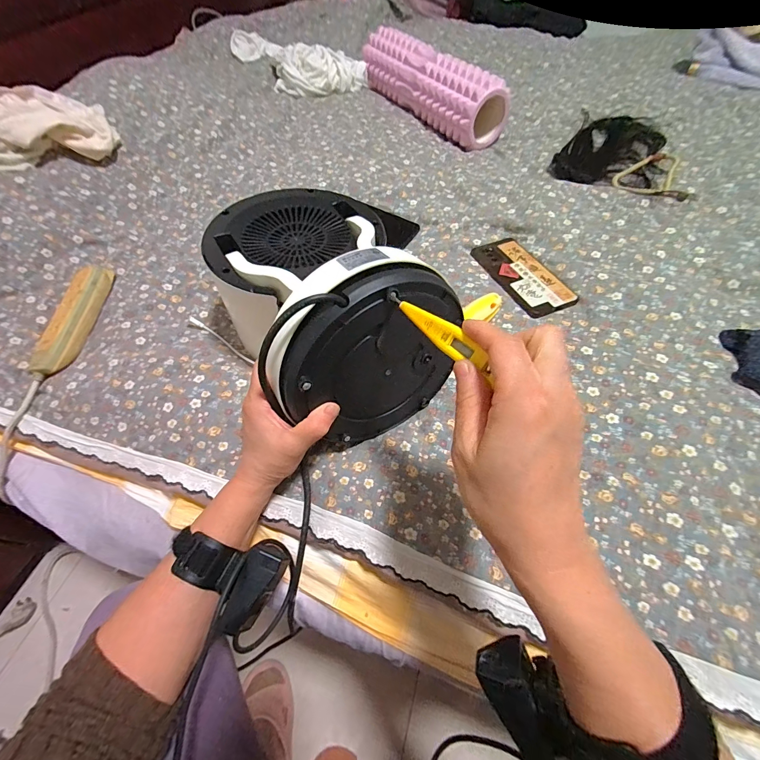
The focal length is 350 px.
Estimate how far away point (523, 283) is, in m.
0.510
